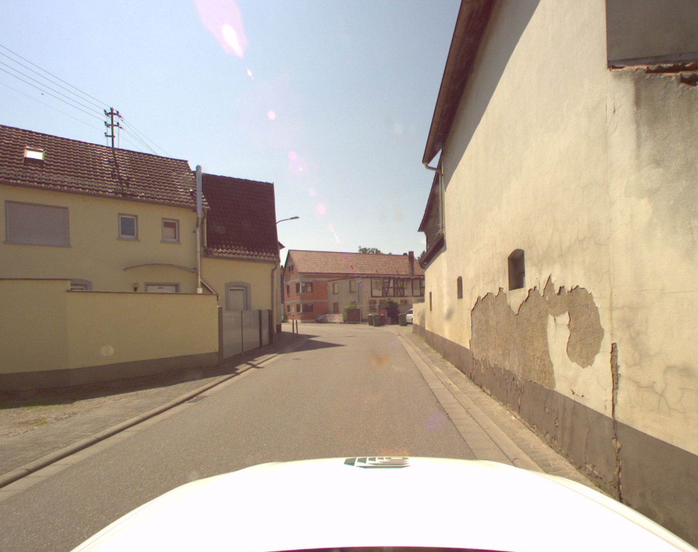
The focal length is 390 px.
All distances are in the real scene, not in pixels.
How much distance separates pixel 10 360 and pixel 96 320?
1663mm

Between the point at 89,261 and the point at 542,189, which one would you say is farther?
the point at 89,261

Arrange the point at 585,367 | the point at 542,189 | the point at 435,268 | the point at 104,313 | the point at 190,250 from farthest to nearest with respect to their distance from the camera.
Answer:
1. the point at 190,250
2. the point at 435,268
3. the point at 104,313
4. the point at 542,189
5. the point at 585,367

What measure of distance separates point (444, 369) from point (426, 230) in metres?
16.9

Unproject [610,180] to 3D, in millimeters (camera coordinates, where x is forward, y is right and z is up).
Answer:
(2773, 1873, 670)

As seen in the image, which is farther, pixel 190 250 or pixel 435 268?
pixel 190 250

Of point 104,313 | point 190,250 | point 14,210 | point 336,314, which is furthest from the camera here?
point 336,314

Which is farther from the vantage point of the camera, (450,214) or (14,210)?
(14,210)

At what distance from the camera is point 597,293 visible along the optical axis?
2.93 meters

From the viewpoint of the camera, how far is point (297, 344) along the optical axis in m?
18.6

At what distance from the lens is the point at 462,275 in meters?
8.33

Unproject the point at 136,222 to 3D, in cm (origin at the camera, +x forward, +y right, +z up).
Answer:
(1595, -812, 198)

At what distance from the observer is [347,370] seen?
31.6ft

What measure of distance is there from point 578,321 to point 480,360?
3775 mm

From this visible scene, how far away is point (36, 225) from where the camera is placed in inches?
565

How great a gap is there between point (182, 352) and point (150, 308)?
57.8 inches

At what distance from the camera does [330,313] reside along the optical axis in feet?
171

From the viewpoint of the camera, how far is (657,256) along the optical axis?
2303 millimetres

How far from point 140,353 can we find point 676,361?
35.2ft

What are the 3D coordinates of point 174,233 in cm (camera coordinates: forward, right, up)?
(1679, -708, 163)

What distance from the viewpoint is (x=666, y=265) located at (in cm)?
223

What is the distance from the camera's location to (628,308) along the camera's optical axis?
2548 mm

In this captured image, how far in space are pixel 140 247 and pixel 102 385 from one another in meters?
8.23
